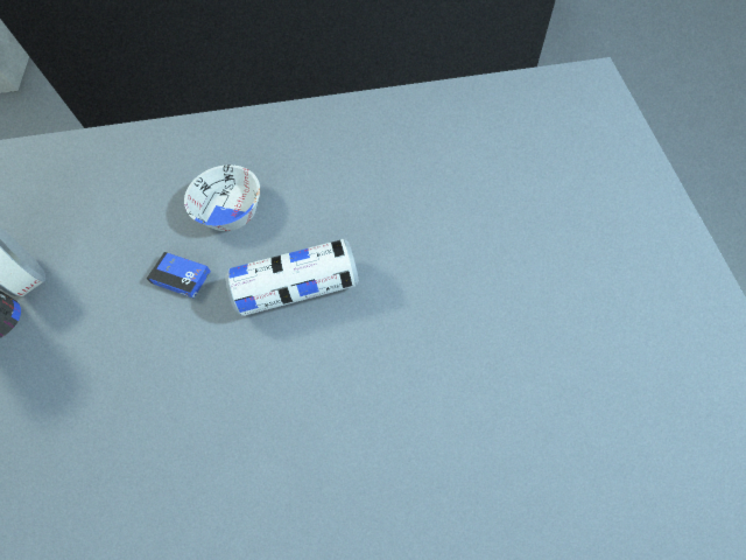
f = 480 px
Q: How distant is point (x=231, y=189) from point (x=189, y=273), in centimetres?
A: approximately 12.8 cm
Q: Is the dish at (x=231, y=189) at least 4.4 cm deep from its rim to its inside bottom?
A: no
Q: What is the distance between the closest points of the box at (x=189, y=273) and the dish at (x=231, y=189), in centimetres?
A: approximately 4.5 cm
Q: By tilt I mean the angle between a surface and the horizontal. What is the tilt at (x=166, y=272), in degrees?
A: approximately 0 deg
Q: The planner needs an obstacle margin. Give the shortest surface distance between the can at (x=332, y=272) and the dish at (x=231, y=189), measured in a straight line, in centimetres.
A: approximately 6.4 cm
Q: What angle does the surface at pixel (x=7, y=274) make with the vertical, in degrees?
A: approximately 21 deg
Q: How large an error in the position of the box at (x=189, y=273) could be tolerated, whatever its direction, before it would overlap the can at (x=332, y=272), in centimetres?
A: approximately 4.1 cm
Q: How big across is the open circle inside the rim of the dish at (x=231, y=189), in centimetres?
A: approximately 8.4 cm
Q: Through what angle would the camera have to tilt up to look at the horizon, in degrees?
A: approximately 61 deg
